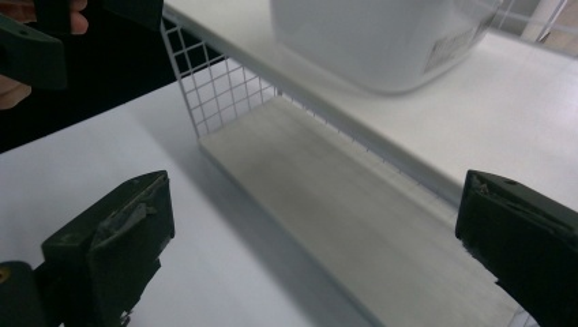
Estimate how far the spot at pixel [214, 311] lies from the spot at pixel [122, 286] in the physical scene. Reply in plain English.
I'd say 9.8 inches.

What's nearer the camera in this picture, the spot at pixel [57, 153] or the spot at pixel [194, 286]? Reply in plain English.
Closer: the spot at pixel [194, 286]

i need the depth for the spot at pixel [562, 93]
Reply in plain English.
It's roughly 6.9 inches from the lens.

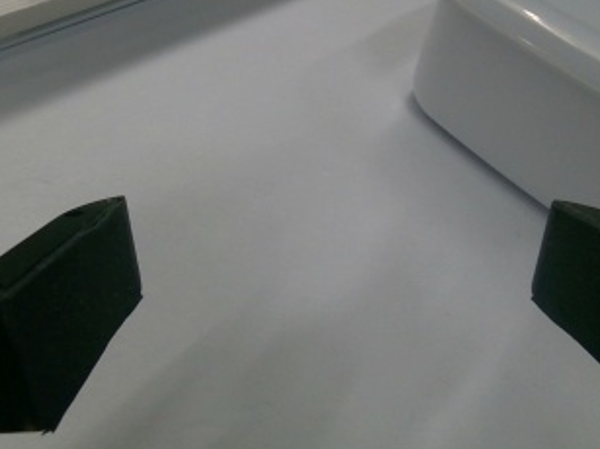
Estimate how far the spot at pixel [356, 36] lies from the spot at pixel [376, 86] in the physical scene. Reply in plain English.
I'd say 1.6 inches.

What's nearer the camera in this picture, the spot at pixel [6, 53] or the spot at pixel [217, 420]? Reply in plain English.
Closer: the spot at pixel [217, 420]

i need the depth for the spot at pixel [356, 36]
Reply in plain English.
It's roughly 9.0 inches from the lens.

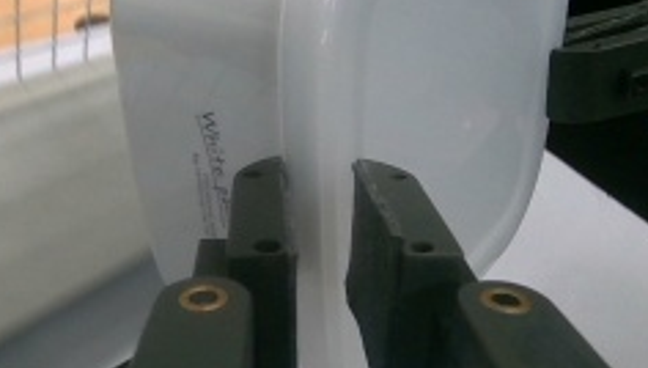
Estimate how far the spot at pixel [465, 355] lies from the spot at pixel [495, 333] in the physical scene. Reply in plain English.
I'd say 0.2 inches.

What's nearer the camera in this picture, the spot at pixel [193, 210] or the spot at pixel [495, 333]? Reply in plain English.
Closer: the spot at pixel [495, 333]

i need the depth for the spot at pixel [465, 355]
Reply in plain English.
It's roughly 2.8 inches from the lens.

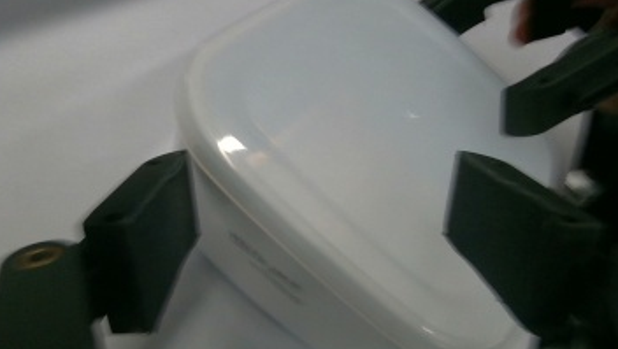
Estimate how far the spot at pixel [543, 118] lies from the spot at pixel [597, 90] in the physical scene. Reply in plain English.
I'd say 0.9 inches.

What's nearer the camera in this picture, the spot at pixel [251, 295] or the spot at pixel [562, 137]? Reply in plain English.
Closer: the spot at pixel [251, 295]

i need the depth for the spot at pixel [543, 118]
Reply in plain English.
It's roughly 5.4 inches from the lens.

